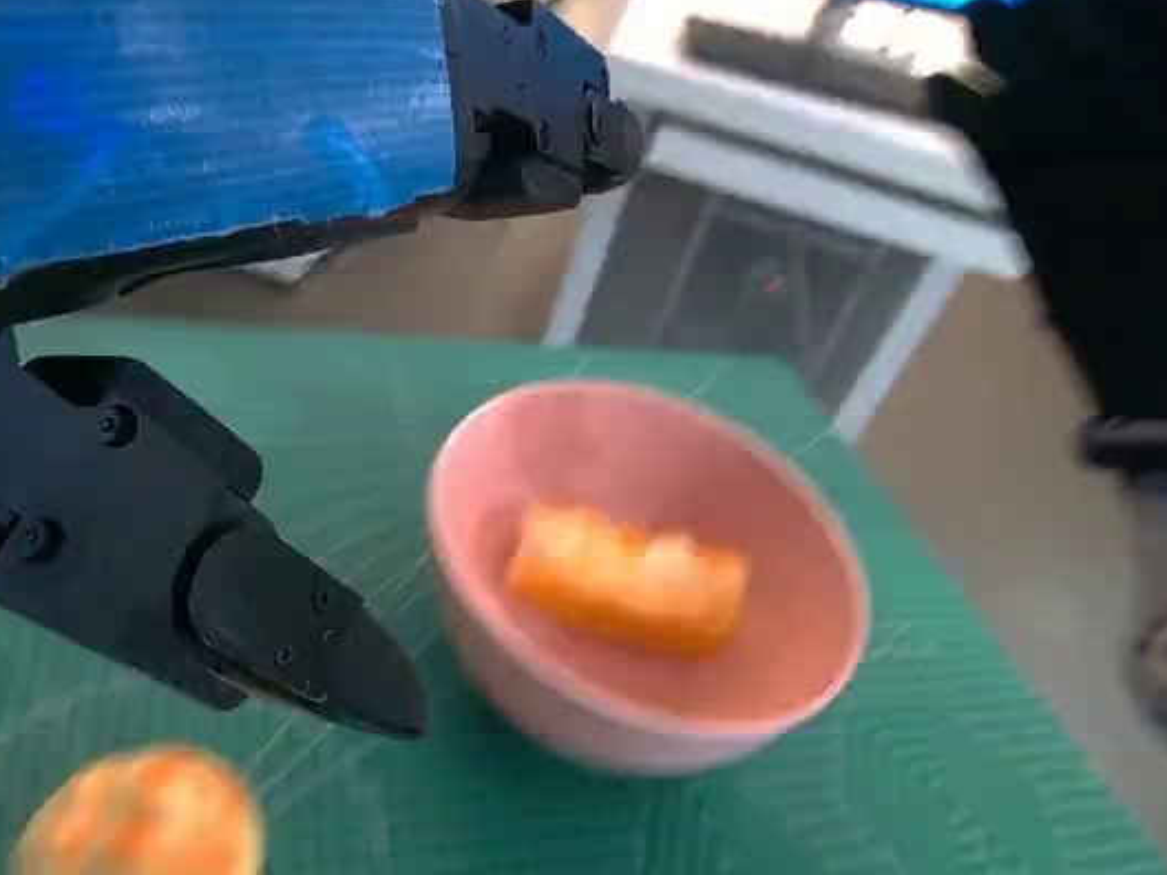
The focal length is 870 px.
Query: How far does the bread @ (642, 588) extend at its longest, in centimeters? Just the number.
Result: 11
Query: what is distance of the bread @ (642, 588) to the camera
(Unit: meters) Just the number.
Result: 0.40
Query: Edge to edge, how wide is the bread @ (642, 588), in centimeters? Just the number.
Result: 5
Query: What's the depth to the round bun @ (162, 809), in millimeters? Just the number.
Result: 277
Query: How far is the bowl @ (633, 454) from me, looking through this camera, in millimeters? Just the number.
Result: 463
